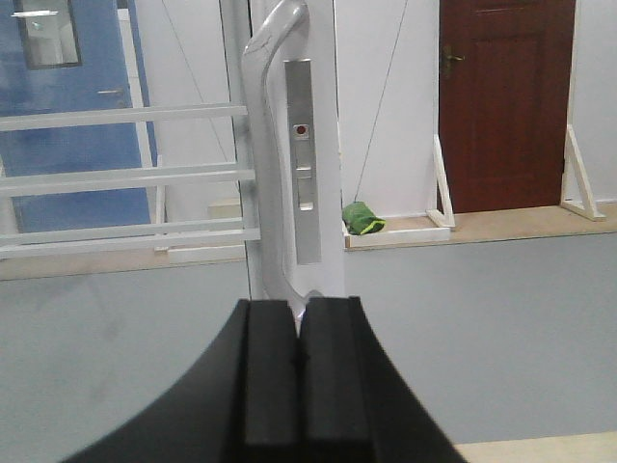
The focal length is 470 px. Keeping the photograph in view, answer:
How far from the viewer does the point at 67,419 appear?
150.4cm

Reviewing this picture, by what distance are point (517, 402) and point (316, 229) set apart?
4.153 ft

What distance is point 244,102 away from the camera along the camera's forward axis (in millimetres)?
484

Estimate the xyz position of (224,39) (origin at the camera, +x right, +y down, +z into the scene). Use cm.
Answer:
(-7.2, -17.3, 48.3)

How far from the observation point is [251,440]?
0.242 feet

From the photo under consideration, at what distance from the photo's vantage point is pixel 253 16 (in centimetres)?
45.2

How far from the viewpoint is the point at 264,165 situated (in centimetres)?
42.3

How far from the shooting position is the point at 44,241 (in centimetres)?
52.6

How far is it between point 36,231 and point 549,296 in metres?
2.07

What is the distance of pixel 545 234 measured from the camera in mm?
2718

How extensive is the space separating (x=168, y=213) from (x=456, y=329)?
5.247 ft

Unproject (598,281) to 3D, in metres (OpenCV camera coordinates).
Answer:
(1.345, 0.315, 2.132)

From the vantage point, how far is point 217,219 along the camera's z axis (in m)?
0.51

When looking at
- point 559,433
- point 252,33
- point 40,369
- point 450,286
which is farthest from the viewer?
point 450,286

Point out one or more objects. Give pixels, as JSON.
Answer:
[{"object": "brown door", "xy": [506, 96]}]

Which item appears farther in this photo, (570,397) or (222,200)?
(570,397)

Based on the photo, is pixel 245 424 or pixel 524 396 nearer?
pixel 245 424

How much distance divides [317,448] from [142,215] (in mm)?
483
